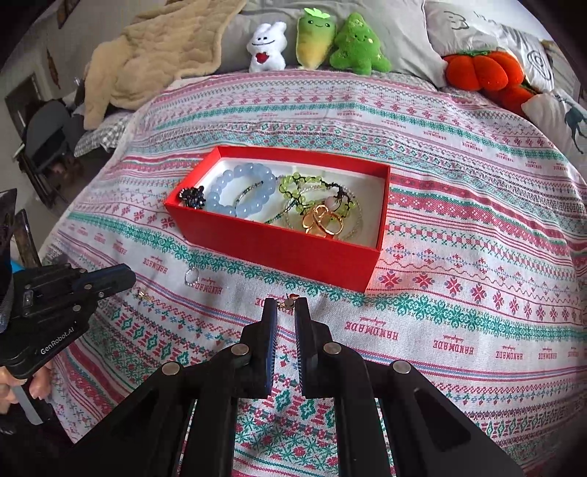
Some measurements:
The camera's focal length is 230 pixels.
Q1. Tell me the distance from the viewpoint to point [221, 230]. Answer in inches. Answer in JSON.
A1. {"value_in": 6.8}

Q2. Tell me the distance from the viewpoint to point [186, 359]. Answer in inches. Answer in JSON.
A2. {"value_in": 5.9}

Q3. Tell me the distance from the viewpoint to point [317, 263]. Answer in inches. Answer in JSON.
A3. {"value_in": 6.1}

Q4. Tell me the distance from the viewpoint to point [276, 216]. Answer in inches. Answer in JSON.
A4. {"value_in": 6.6}

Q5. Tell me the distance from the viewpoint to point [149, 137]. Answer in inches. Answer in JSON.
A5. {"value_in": 15.6}

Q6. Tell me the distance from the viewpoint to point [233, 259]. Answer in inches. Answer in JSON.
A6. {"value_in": 7.8}

